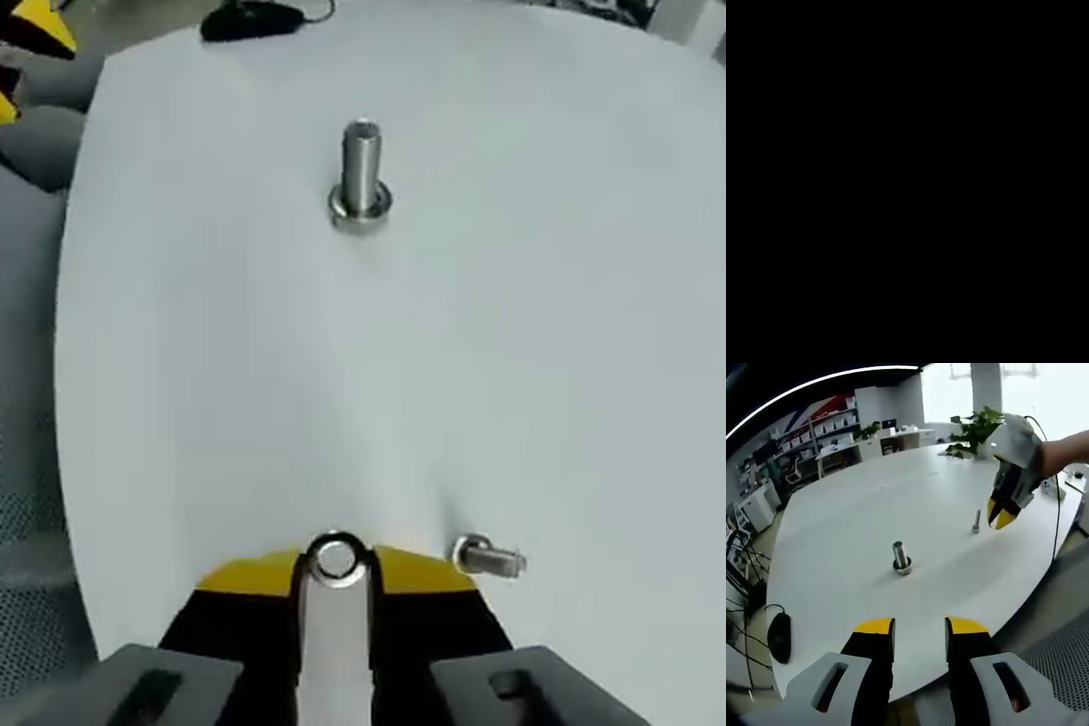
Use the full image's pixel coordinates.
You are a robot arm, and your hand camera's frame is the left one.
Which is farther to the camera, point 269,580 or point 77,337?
point 77,337

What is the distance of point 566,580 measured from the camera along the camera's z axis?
17.4 cm

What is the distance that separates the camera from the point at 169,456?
18.8 centimetres

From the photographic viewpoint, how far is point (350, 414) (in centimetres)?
20.1

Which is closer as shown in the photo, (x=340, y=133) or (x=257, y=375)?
(x=257, y=375)

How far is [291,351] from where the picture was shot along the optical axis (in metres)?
0.21

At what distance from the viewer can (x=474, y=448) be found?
19.7cm

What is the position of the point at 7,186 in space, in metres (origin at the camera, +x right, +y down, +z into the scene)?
(-0.247, -0.127, 0.199)

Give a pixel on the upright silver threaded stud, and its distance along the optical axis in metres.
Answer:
(359, 175), 0.203 metres

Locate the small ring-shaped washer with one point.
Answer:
[336, 562]

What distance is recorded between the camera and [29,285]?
0.701 feet

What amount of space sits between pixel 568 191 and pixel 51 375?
372 mm

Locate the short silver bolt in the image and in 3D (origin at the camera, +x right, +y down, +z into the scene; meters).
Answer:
[487, 562], at (0.049, 0.075, 0.143)

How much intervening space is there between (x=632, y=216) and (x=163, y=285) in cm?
33.2

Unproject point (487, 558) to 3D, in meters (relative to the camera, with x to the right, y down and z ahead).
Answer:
(0.048, 0.073, 0.143)

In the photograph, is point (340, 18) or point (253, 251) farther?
point (340, 18)

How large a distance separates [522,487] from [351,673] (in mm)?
119

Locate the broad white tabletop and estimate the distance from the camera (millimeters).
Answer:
(613,285), 237 millimeters

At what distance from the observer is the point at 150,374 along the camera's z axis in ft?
0.67

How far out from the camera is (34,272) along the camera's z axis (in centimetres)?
21.9

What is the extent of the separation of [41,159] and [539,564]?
92.4cm
